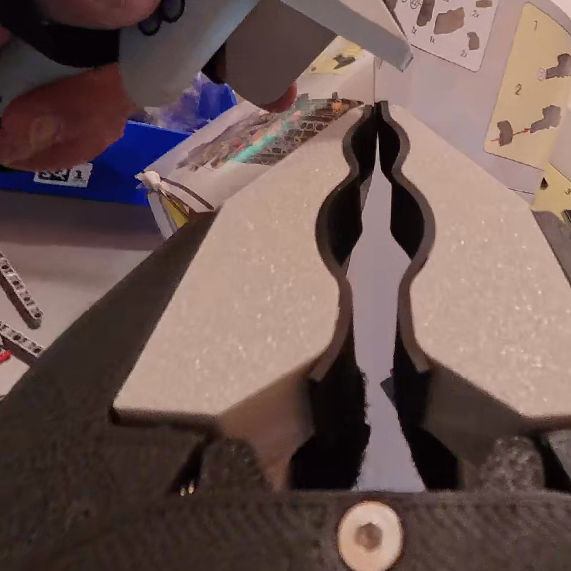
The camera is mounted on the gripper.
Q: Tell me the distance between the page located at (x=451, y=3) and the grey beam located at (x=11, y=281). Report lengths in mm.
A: 398mm
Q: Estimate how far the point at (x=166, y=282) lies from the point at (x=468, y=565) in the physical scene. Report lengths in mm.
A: 54mm
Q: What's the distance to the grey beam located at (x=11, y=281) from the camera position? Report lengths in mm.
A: 445mm
